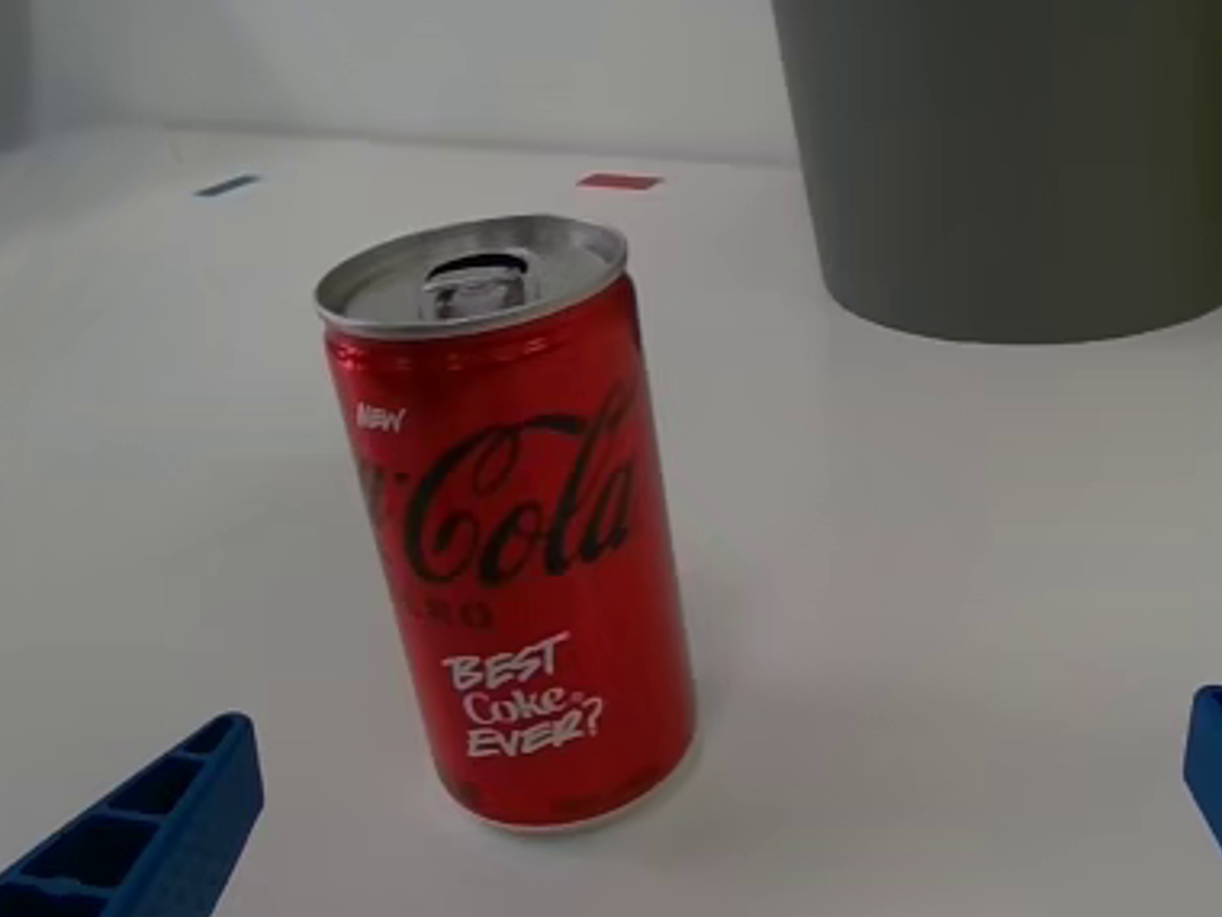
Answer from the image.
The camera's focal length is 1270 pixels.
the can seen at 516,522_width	4.9 cm
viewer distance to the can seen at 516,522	20.0 cm
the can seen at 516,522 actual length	10.8 cm
